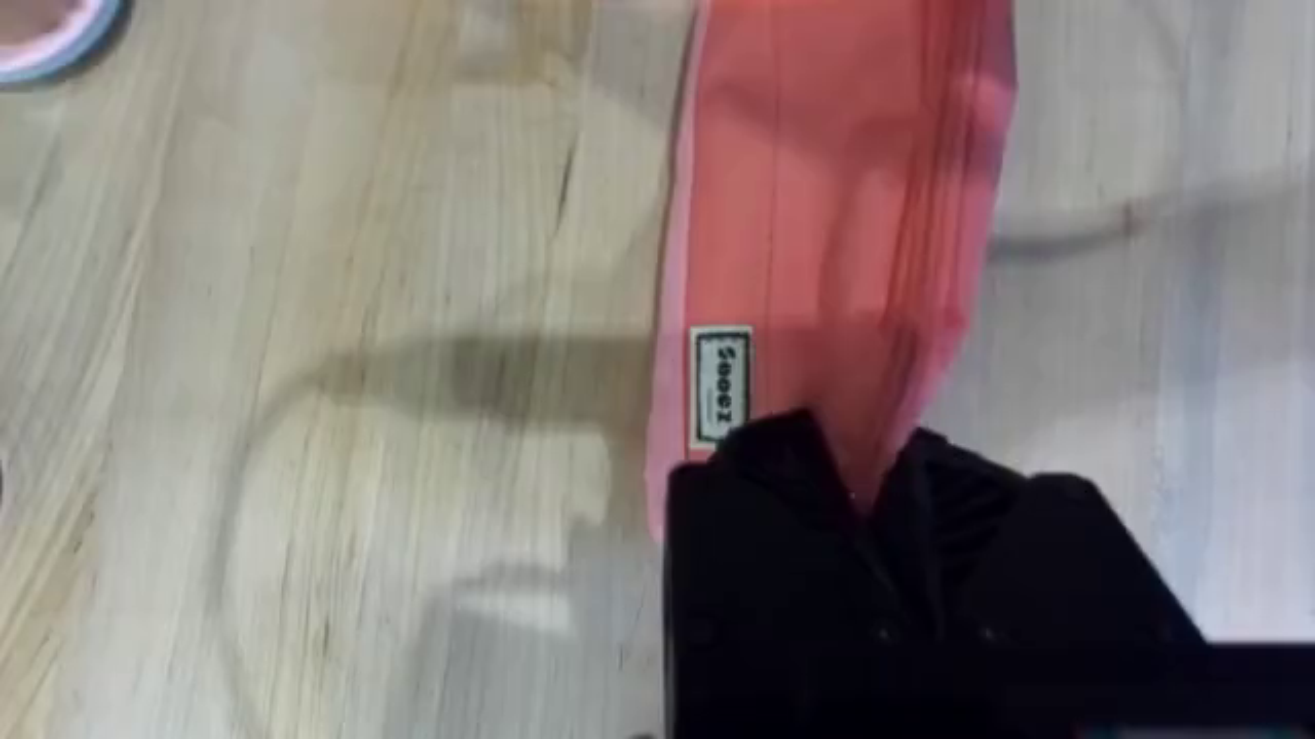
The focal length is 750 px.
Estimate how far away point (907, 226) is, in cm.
18.6
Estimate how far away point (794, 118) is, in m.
0.218
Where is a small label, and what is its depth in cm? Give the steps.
Location: (720, 341)
Edge pixels: (691, 386), (748, 386)
Apparent size = 748 - 691 = 57 px
Real size ≈ 1.8 cm
Depth = focal length * real size / apparent size = 750 * 1.8 / 57 = 23.7 cm
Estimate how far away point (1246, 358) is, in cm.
28.0
